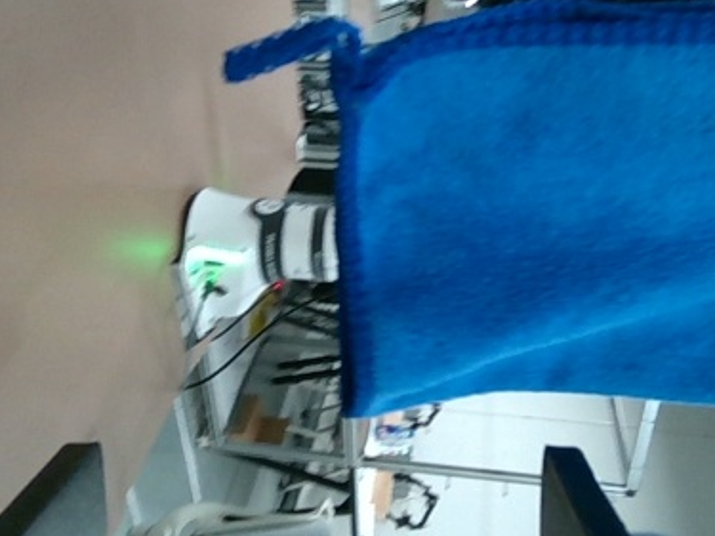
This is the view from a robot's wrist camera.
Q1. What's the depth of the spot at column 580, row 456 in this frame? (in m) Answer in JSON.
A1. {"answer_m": 0.147}

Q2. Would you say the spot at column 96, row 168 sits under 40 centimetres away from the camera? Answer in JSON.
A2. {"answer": false}

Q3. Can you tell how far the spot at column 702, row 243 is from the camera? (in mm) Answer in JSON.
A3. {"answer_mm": 213}

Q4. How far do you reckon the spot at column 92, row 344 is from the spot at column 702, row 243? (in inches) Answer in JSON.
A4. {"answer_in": 29.5}

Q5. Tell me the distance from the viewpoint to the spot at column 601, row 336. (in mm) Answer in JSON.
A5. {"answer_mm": 230}

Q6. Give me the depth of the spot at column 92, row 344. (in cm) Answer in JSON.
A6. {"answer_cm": 84.1}

